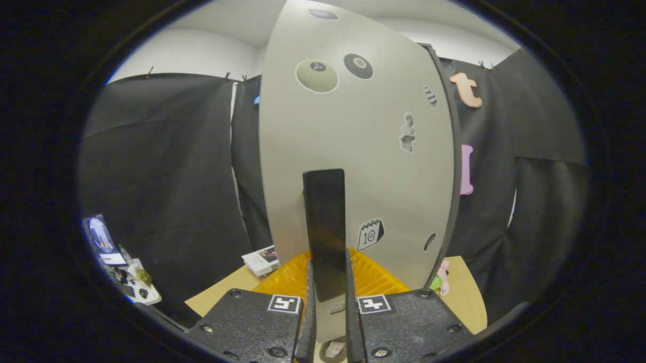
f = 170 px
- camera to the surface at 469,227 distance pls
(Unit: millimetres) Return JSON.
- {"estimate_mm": 697}
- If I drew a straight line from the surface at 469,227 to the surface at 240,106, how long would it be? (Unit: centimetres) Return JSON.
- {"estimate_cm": 172.5}
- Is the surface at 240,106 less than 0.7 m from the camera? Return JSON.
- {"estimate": false}
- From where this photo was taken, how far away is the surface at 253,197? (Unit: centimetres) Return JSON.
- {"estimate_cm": 105.1}
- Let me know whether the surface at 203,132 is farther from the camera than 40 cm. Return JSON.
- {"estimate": true}
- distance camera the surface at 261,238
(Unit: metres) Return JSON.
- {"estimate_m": 1.076}
